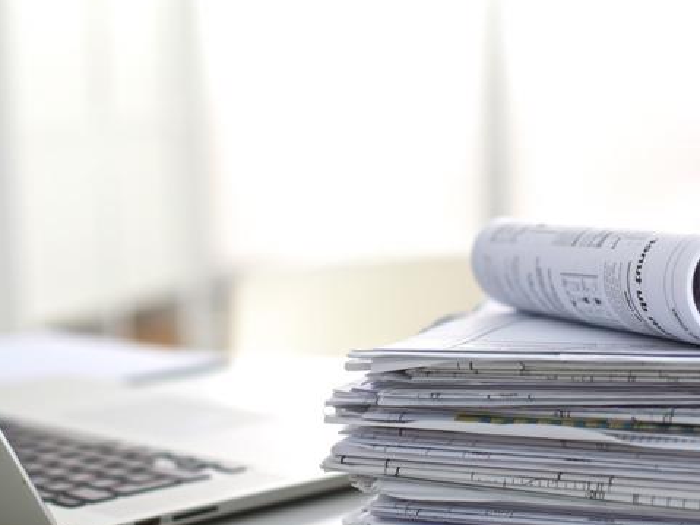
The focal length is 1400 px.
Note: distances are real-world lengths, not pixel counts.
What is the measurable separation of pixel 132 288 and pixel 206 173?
1.48ft

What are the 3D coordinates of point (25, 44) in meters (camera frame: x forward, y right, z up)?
(3.22, -0.75, 0.50)

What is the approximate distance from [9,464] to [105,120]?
9.49 ft

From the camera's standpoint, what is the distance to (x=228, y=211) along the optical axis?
392cm

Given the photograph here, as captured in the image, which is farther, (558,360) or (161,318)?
(161,318)

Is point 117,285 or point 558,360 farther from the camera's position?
point 117,285

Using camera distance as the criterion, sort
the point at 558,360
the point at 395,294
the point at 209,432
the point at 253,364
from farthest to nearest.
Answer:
the point at 395,294 → the point at 253,364 → the point at 209,432 → the point at 558,360

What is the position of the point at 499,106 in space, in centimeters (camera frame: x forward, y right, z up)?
(390, 42, 44)

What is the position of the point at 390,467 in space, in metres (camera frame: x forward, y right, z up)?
(0.66, 0.02, -0.10)

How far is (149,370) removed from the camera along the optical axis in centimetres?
140

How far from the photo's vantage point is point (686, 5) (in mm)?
3570

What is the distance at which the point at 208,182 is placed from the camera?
390cm

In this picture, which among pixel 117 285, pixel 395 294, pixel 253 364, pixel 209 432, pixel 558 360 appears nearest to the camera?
pixel 558 360

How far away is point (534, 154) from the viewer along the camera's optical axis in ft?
12.6

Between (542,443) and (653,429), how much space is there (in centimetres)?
5

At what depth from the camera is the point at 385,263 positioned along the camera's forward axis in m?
2.01

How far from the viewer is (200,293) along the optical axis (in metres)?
3.88

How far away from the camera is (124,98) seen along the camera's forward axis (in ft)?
11.7

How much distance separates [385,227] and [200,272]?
54 centimetres

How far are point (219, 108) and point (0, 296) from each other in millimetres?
1073

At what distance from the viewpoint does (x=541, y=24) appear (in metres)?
3.77

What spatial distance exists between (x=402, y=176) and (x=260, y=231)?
0.43m

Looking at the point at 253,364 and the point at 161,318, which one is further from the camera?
the point at 161,318
